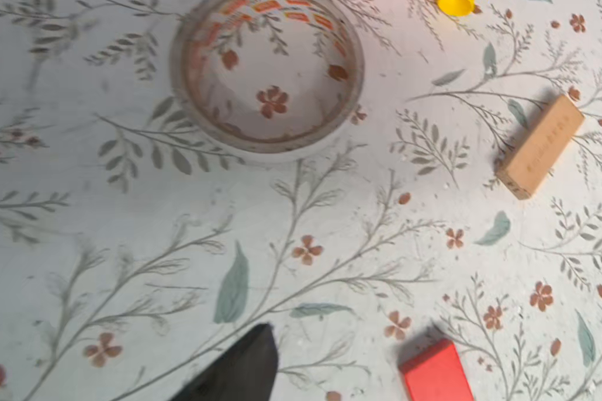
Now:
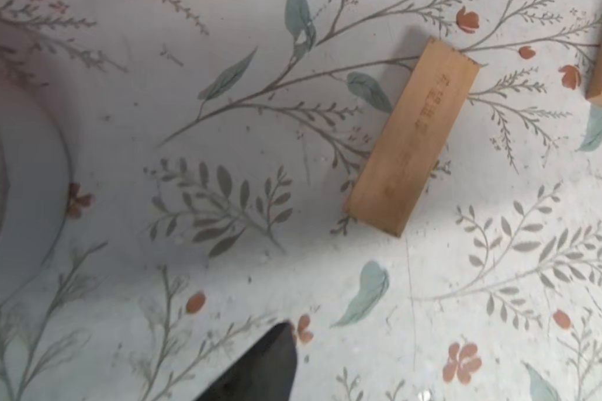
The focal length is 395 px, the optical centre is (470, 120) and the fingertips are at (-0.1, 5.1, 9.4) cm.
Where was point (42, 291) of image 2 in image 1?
[326, 159]
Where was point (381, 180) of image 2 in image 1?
[526, 162]
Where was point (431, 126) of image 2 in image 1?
[554, 142]
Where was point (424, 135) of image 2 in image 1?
[550, 146]
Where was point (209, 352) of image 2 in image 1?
[405, 231]
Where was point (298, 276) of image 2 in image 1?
[462, 204]
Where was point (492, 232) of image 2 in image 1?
[570, 220]
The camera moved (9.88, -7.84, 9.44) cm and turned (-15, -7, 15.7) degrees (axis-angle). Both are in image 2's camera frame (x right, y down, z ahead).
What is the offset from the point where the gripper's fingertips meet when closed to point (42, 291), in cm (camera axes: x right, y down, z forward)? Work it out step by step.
Same point in image 1: (326, 159)
Lens distortion: small
With the camera's turn undone = (326, 159) rotated by (15, 7, -15.7) degrees = (380, 86)
Disparity in x = 380 − 42 = 338 px
Pixels from centre = 380 − 470 = -90 px
Depth = (focal length × move right − pixels from centre × move ahead) ÷ disparity = (395 × 9.88 − (-90) × 9.44) ÷ 338 = (3902.6 − (-849.6)) ÷ 338 = 4752.2 ÷ 338 = 14.1 cm
Right of the camera ≈ -15.4 cm
Down from the camera ≈ 5.7 cm
Offset = (right, down, depth) − fingertips = (-15.4, 5.7, 14.1) − (-0.1, 5.1, 9.4) = (-15.3, 0.6, 4.7) cm
If I closed now, would that point be between the fingertips? no
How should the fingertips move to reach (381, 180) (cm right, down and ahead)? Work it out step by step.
Same point in image 1: (526, 162)
Lens distortion: small
With the camera's turn undone = (526, 162) rotated by (15, 7, -15.7) degrees = (572, 35)
Disparity in x = 572 − 381 = 191 px
Pixels from centre = 572 − 470 = 102 px
Depth = (focal length × move right − pixels from centre × move ahead) ÷ disparity = (395 × 9.88 − 102 × 9.44) ÷ 191 = (3902.6 − 962.88) ÷ 191 = 2939.72 ÷ 191 = 15.4 cm
Right of the camera = (x − centre x) × depth ÷ focal length = (381 − 470) × 15.4 ÷ 395 = -3.5 cm
Down from the camera = (y − centre y) × depth ÷ focal length = (180 − 120) × 15.4 ÷ 395 = 2.3 cm
Offset = (right, down, depth) − fingertips = (-3.5, 2.3, 15.4) − (-0.1, 5.1, 9.4) = (-3.4, -2.8, 6.0) cm
If I closed now, would that point be between the fingertips? no
